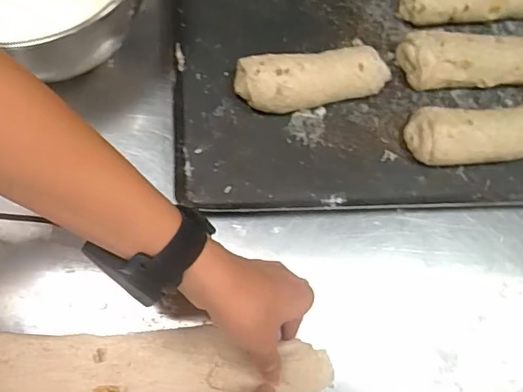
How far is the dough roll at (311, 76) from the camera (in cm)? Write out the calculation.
Edge pixels: (233, 89), (391, 73)
Real size ≈ 15.8 cm
Size in the image = √((391 − 233)² + (89 − 73)²) = 159 px
Focal length ≈ 500 px
Depth = focal length × real size / size in the image = 500 × 15.8 / 159 = 49.7 cm
